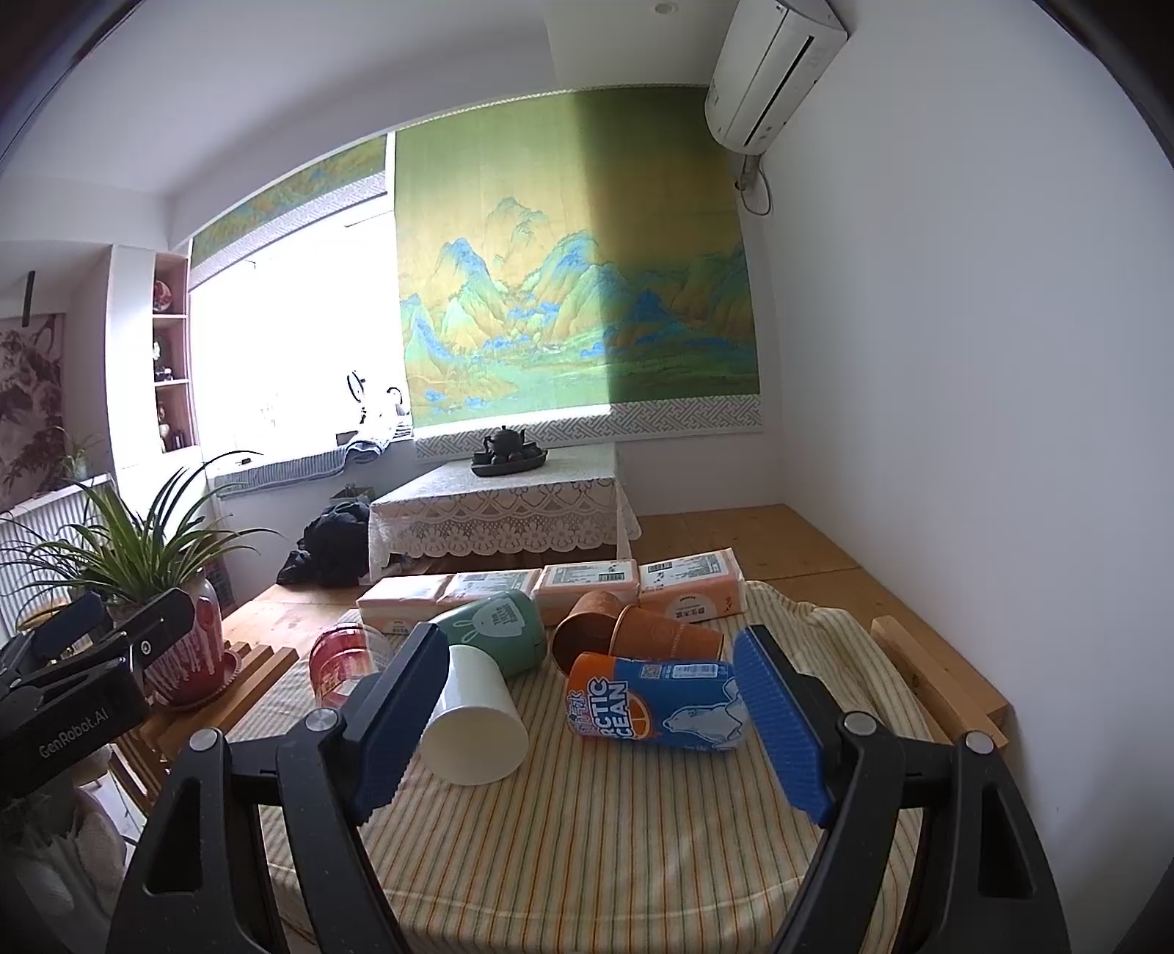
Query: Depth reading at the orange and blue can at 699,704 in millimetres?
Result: About 269 mm.
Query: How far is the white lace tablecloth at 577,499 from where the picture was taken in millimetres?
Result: About 1160 mm.
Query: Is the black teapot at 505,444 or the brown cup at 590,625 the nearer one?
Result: The brown cup.
